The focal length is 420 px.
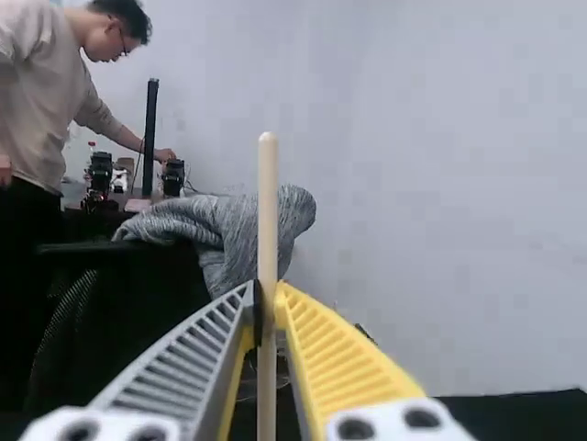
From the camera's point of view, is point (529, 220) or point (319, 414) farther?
point (529, 220)

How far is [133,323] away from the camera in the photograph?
23.30 inches

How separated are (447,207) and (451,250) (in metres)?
0.112

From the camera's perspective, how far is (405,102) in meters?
1.241

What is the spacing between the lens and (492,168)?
3.190 ft

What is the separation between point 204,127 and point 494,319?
1.488m

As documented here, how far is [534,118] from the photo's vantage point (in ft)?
2.944

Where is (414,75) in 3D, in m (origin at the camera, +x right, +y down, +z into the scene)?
(0.379, -0.404, 1.216)

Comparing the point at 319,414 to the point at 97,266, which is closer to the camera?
the point at 319,414

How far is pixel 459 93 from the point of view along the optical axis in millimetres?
1071

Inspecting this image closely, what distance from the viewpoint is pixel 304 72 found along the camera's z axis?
5.778 feet

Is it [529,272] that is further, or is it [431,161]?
[431,161]

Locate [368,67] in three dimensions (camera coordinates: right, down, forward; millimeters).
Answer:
(285, -496, 1409)

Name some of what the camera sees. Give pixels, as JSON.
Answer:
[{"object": "grey garment", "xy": [221, 225]}]

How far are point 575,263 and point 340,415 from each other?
0.906 metres

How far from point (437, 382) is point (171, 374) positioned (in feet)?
3.735

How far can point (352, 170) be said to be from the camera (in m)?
1.456

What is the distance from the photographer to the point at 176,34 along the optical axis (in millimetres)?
1902
